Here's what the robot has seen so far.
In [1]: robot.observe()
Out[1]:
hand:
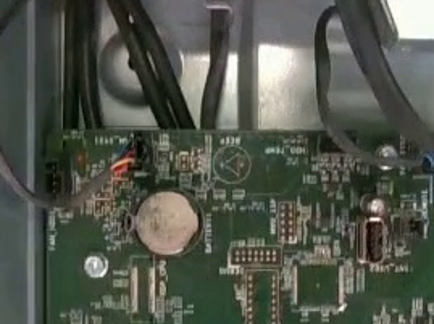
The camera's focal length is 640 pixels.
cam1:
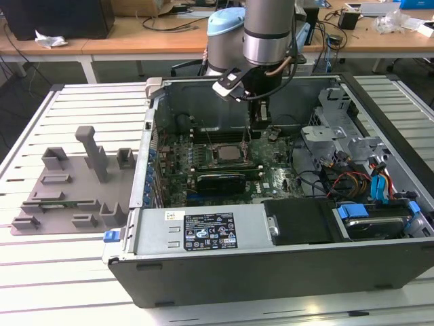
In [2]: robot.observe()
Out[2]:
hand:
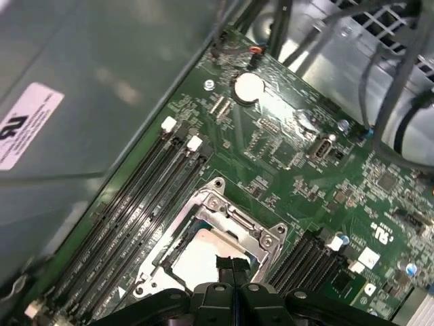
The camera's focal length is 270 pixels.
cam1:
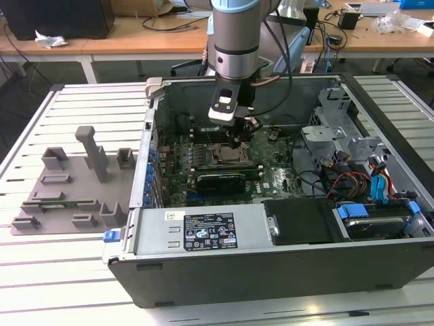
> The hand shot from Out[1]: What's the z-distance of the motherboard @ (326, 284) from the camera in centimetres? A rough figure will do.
21 centimeters
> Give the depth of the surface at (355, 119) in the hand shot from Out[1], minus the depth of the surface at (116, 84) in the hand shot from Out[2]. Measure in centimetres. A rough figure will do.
11 centimeters
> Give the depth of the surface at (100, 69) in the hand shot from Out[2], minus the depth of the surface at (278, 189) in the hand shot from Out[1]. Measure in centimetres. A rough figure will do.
-12 centimeters
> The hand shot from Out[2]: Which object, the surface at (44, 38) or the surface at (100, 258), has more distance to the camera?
The surface at (100, 258)
